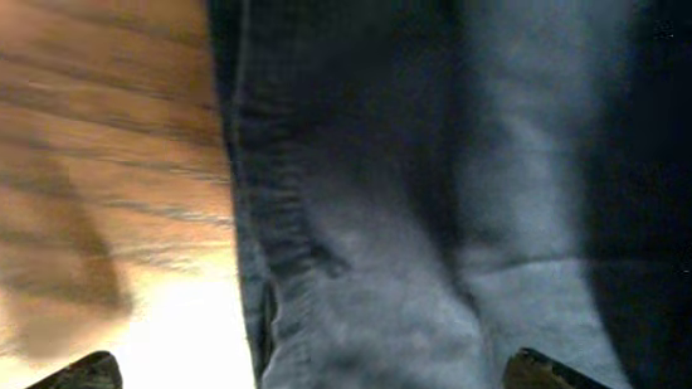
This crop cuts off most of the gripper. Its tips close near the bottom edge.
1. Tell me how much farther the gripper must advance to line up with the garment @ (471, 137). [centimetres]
5.1 cm
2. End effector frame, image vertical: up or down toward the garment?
Up
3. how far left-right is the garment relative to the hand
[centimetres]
Right by 4.8 cm
